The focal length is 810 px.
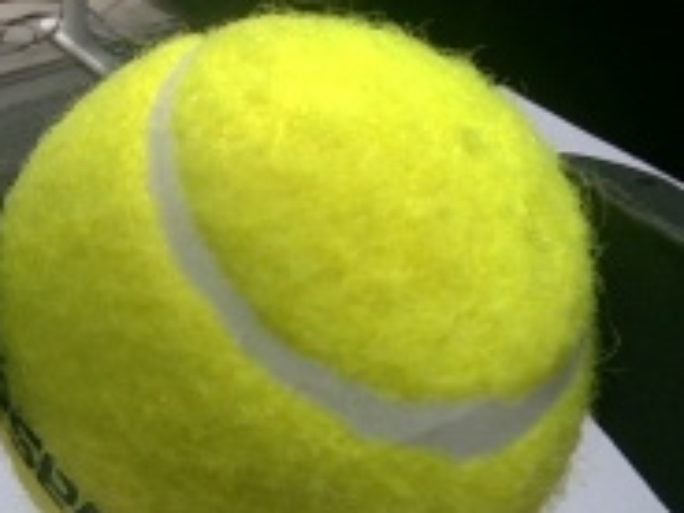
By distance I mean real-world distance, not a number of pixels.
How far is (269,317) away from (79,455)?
0.99 inches

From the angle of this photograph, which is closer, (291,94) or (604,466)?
(291,94)

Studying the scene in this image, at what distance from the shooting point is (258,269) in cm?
7.1

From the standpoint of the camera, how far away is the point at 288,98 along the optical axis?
0.077 m

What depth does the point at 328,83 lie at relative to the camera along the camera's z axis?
0.260 feet

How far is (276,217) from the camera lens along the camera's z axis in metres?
0.072

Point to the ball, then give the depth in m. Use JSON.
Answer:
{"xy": [291, 317], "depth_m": 0.071}

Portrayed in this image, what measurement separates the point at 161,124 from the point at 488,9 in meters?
1.561

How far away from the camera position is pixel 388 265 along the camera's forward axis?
7.3cm

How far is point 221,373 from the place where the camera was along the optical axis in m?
0.070

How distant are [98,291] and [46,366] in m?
0.011

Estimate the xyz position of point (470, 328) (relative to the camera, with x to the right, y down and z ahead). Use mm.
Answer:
(11, 7, 75)

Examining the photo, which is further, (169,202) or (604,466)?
(604,466)

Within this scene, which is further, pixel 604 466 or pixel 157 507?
pixel 604 466

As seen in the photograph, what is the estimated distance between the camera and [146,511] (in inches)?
2.97

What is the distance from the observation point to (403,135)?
0.078 meters

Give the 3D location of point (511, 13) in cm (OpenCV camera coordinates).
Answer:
(29.4, -43.3, 150.7)
